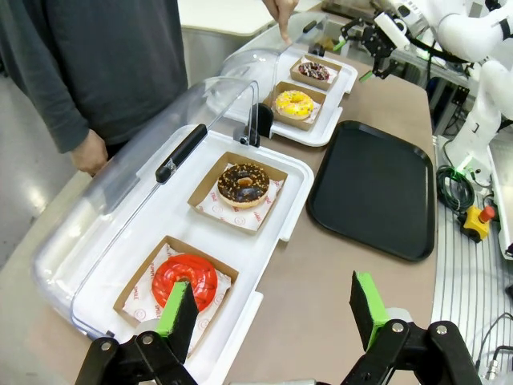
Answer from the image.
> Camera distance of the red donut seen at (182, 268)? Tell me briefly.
The red donut seen at (182, 268) is at a depth of 39.8 cm.
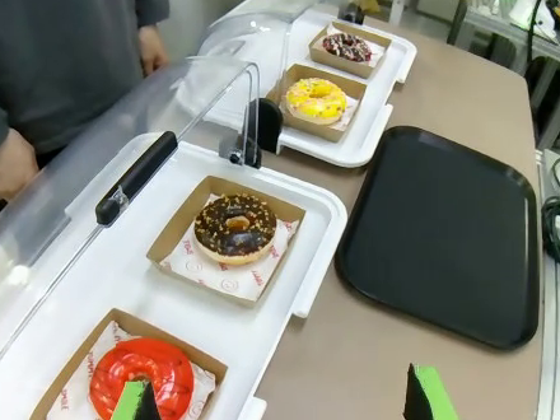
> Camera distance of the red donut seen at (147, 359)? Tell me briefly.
The red donut seen at (147, 359) is at a depth of 40.0 cm.
